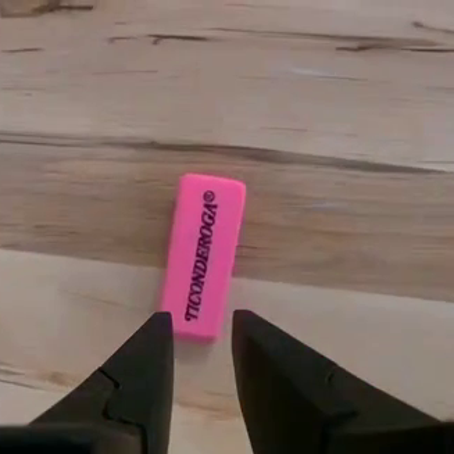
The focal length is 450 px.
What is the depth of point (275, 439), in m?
0.076
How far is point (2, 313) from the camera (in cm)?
16.6
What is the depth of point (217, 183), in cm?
14.2
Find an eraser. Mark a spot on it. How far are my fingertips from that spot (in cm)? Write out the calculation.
Where the fingertips would meet: pixel (209, 328), depth ≈ 10.9 cm
Eraser: pixel (207, 256), depth ≈ 14.7 cm
Ahead = object depth - fingertip depth = 14.7 - 10.9 = 3.8 cm
Right of the fingertips ≈ 0.3 cm
Down from the fingertips ≈ -1.7 cm
Total distance = √(ahead² + right² + down²) = √(3.8² + 0.3² + (-1.7)²) = 4.2 cm
